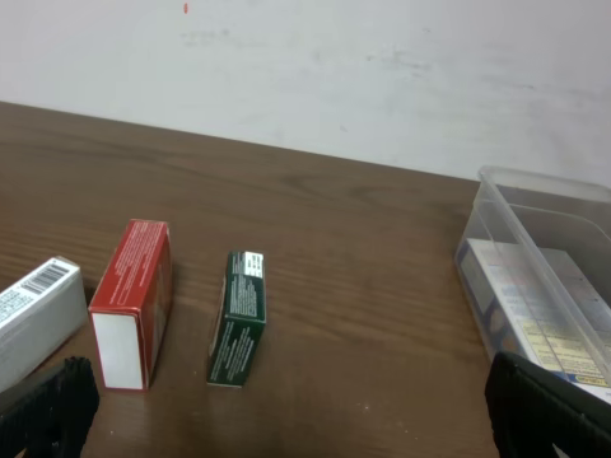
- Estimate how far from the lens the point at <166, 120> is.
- 59.7 cm
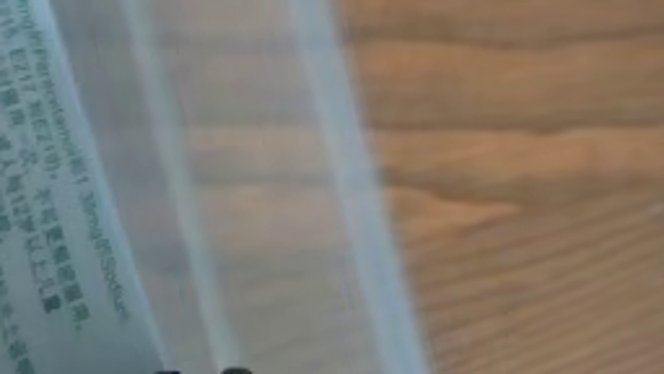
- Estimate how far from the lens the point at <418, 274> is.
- 22.9 cm
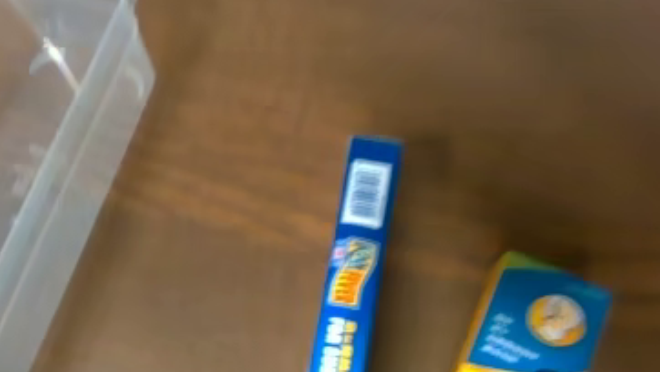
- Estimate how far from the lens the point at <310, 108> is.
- 42.9 cm
